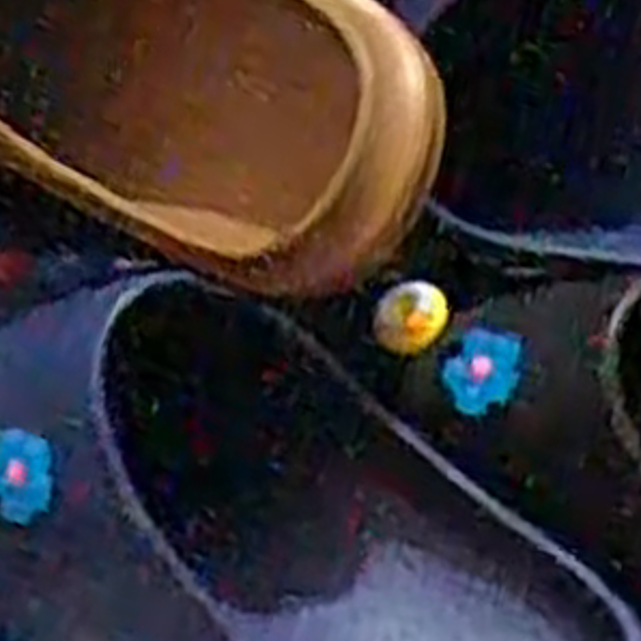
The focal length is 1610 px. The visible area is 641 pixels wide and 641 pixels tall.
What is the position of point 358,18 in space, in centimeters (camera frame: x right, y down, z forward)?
(1.0, -8.3, 43.7)

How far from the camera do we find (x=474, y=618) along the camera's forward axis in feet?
1.527

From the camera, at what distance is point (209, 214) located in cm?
49.1

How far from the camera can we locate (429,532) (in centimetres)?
47.1

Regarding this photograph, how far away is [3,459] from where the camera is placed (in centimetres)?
45.4

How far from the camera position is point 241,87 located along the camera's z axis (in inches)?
18.61

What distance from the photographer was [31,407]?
1.581 ft

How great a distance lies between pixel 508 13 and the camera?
0.494 m

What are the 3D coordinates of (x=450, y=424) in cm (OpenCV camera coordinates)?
(3.7, 3.0, 47.0)

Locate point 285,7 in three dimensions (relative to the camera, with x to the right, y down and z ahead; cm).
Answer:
(-1.0, -8.9, 45.2)

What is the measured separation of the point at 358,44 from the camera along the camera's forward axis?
43.6 cm

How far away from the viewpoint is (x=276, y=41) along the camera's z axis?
1.504ft
